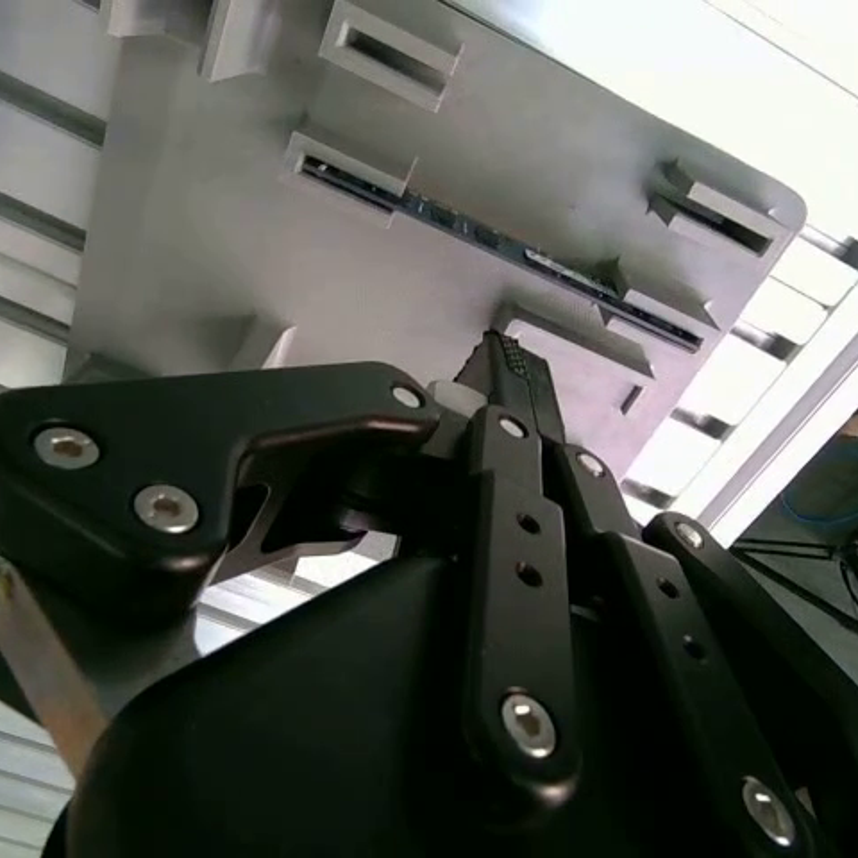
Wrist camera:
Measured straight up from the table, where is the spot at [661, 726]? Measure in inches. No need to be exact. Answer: Relative to the table, the height of the spot at [661, 726] is 8 inches.
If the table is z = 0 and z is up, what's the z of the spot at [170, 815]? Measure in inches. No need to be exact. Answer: Relative to the table, the height of the spot at [170, 815] is 8 inches.
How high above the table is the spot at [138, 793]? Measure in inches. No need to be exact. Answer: The spot at [138, 793] is 8 inches above the table.
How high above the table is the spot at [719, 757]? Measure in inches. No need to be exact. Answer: Measured up from the table, the spot at [719, 757] is at 8 inches.
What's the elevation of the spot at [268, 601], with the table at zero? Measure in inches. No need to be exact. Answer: Relative to the table, the height of the spot at [268, 601] is 0 inches.
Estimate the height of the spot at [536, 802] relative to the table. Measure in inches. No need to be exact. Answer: The spot at [536, 802] is 8 inches above the table.
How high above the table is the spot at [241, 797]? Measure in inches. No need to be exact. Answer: Measured up from the table, the spot at [241, 797] is at 8 inches.
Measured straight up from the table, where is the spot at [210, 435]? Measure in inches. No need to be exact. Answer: The spot at [210, 435] is 7 inches above the table.
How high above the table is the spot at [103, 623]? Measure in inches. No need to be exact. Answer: Measured up from the table, the spot at [103, 623] is at 7 inches.
